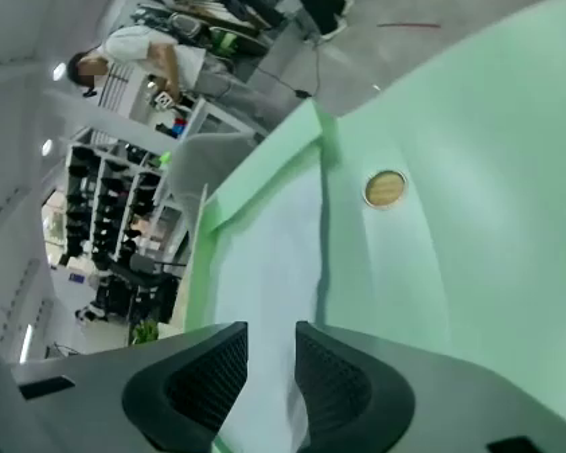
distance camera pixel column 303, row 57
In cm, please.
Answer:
About 183.8 cm.
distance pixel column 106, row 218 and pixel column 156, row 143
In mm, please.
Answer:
About 1171 mm.
